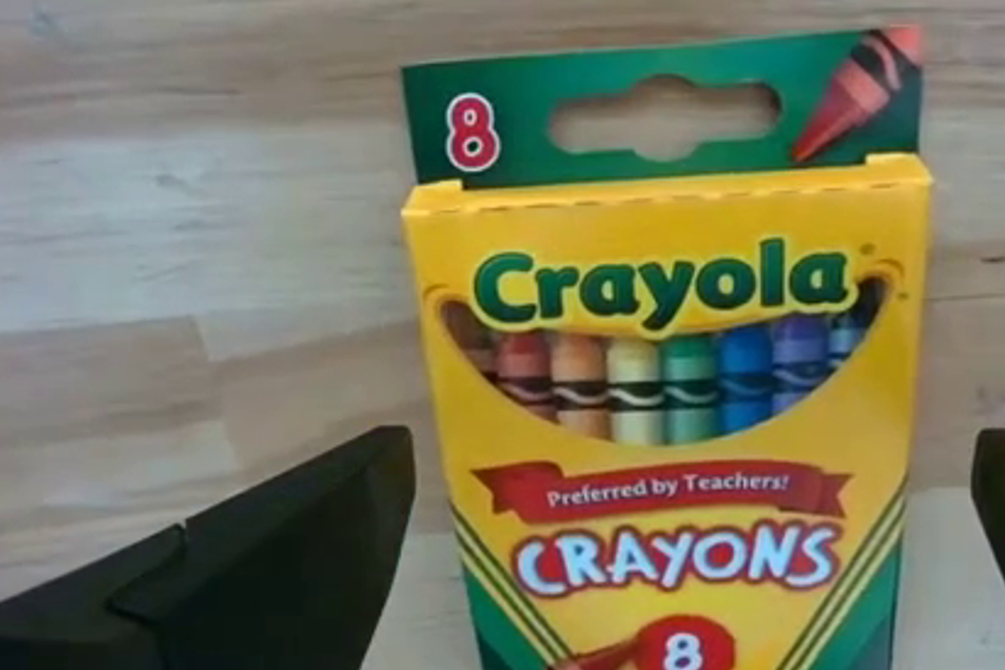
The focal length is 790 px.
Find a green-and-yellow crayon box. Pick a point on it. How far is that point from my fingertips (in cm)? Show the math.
Where the fingertips would meet: pixel (696, 458), depth ≈ 11.0 cm
Green-and-yellow crayon box: pixel (673, 301), depth ≈ 10.7 cm
Forward = object depth − fingertip depth = 10.7 − 11.0 = -0.3 cm
Right of the fingertips ≈ -0.3 cm
Down from the fingertips ≈ -2.1 cm
Distance = √(forward² + right² + down²) = √((-0.3)² + (-0.3)² + (-2.1)²) = 2.1 cm
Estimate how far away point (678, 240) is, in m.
0.104
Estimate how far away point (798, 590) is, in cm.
12.5
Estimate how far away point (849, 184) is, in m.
0.103
